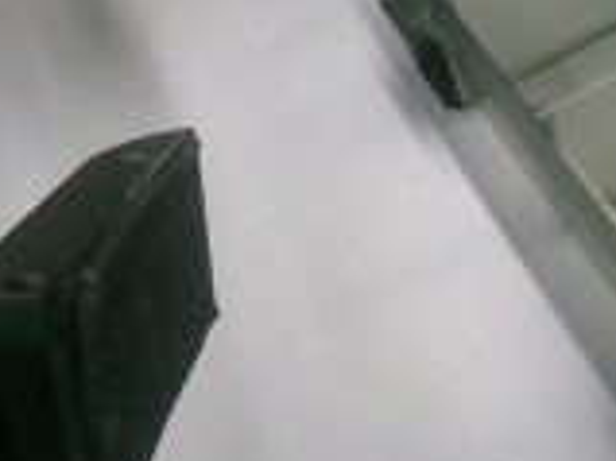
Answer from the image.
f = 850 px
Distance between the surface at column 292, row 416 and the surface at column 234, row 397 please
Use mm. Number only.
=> 16
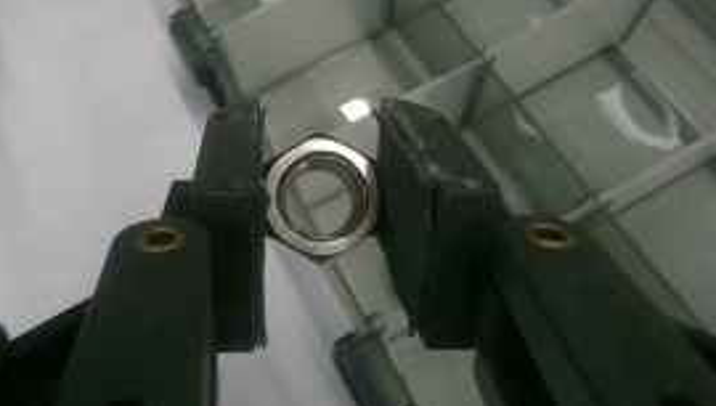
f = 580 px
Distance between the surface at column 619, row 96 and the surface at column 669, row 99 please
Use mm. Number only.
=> 15
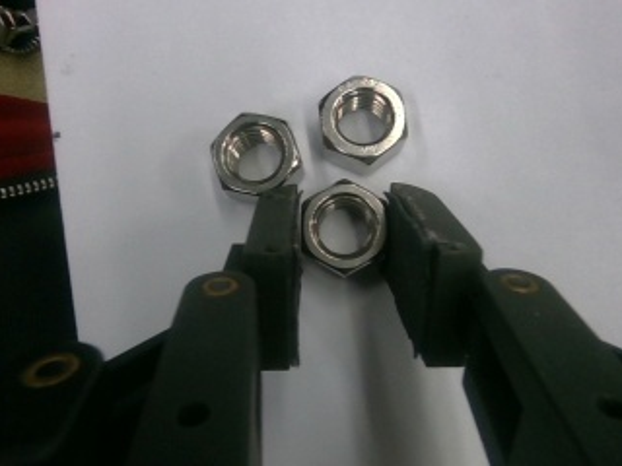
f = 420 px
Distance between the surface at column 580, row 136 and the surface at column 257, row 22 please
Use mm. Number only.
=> 93
